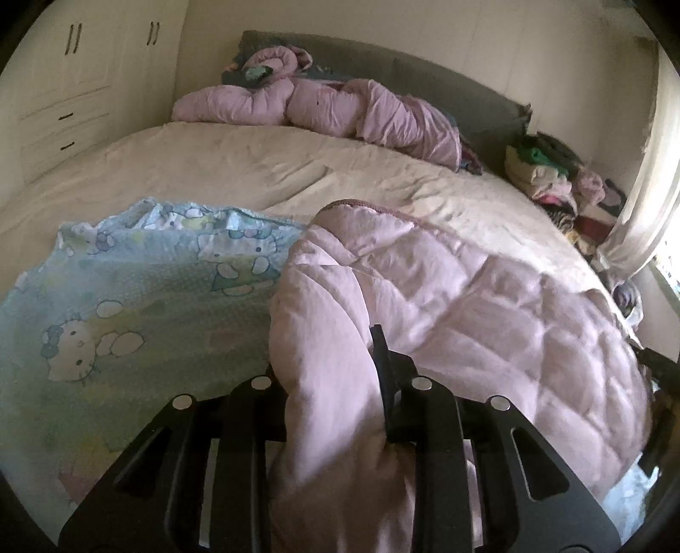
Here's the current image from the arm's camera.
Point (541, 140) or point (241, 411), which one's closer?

Point (241, 411)

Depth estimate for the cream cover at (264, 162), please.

About 588 mm

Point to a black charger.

Not in this picture

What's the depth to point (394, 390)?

About 78 mm

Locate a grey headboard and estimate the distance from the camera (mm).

(425, 72), 1215 mm

